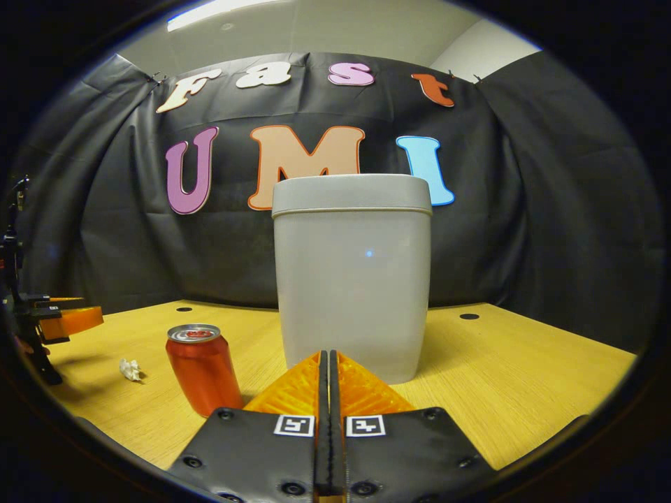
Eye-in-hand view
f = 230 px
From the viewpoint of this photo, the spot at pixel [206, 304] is 69.4 centimetres away.
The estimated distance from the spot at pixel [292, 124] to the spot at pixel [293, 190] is 52.2 centimetres.
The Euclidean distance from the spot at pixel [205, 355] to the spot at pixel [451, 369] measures 34.5 centimetres.
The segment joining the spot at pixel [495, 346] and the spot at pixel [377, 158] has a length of 65.8 centimetres.
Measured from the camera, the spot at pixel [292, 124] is 59.1 centimetres away.
